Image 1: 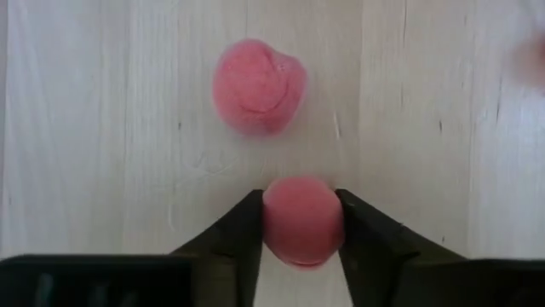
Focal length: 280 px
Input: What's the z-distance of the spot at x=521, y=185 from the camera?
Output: Approx. 4.4 inches.
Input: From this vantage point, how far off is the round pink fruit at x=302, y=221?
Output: Approx. 3.3 inches.
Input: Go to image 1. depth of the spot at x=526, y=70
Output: Approx. 4.4 inches.
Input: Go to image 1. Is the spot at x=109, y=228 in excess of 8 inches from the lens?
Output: Nope.
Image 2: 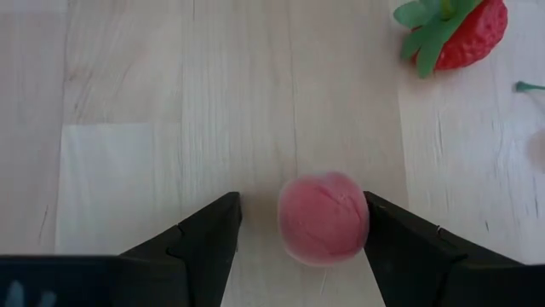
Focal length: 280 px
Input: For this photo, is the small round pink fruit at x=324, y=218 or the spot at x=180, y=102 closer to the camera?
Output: The small round pink fruit at x=324, y=218.
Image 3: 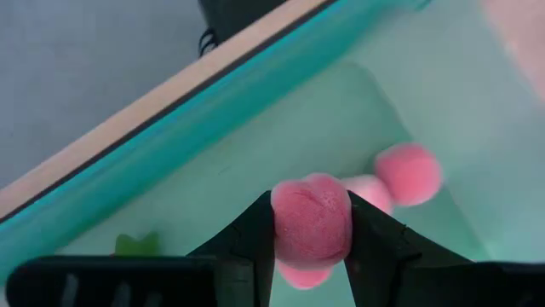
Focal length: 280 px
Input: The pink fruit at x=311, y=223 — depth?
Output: Approx. 3.3 inches.
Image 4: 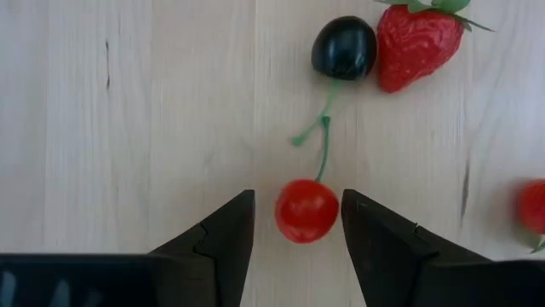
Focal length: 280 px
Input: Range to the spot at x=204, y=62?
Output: Approx. 4.9 inches.
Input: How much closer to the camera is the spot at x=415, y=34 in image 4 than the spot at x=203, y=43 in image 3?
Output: 1.9 inches.
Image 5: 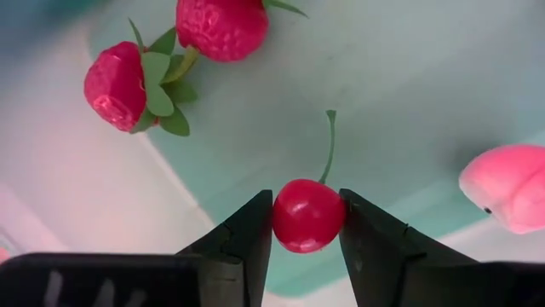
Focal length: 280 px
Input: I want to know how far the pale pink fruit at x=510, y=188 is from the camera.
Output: Approx. 4.0 inches.
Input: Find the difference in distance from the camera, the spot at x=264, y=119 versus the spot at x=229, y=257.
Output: Approx. 2.6 inches.
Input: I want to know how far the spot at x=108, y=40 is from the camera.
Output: Approx. 4.6 inches.
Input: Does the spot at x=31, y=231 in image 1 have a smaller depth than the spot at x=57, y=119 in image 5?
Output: Yep.
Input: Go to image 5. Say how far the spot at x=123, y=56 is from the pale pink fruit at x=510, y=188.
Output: Approx. 5.8 inches.
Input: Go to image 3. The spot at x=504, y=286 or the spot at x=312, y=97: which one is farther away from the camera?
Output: The spot at x=312, y=97.
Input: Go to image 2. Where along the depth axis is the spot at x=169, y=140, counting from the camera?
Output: Approx. 4.4 inches.
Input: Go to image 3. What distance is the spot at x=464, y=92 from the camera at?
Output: Approx. 6.5 inches.
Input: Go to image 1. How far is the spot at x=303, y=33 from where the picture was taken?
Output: Approx. 4.3 inches.
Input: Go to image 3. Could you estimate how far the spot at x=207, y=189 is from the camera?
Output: Approx. 5.9 inches.
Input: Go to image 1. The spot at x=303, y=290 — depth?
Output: Approx. 4.3 inches.
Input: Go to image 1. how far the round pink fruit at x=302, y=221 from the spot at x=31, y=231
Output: Approx. 4.2 inches.
